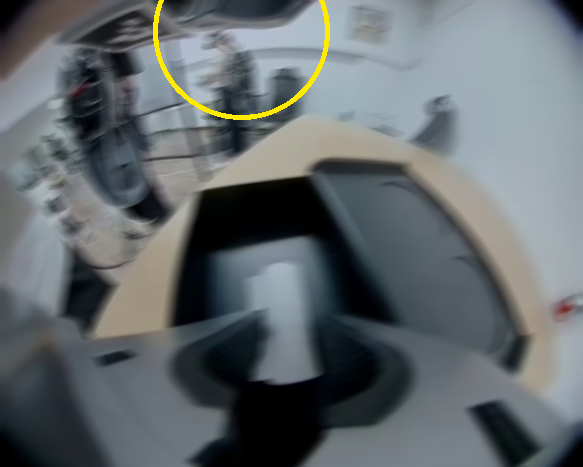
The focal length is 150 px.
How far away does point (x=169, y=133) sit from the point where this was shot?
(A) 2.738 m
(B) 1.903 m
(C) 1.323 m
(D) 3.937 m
A

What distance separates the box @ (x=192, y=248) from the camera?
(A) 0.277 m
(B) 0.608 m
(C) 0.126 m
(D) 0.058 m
C

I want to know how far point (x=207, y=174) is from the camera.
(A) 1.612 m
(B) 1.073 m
A

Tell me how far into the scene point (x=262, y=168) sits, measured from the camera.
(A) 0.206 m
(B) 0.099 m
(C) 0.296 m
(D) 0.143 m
C

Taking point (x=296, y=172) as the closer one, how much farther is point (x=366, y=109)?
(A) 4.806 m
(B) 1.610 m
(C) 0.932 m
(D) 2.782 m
B

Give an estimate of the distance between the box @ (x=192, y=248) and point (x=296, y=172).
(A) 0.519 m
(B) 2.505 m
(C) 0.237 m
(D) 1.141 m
C

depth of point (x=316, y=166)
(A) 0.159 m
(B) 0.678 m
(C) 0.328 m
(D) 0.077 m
A

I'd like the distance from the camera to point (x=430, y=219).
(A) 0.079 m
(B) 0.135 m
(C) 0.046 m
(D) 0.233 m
B

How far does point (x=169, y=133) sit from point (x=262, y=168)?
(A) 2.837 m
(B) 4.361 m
B

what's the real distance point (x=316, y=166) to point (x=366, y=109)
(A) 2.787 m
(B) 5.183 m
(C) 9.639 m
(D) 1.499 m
A

